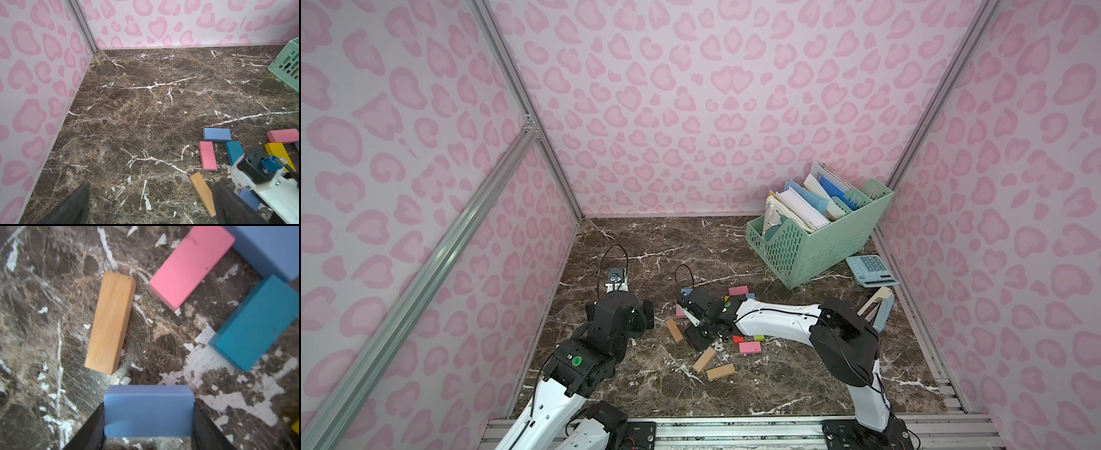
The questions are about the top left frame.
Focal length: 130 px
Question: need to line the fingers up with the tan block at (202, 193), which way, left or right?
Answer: Easy: right.

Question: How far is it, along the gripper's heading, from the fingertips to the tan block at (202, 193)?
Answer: 10.7 cm forward.

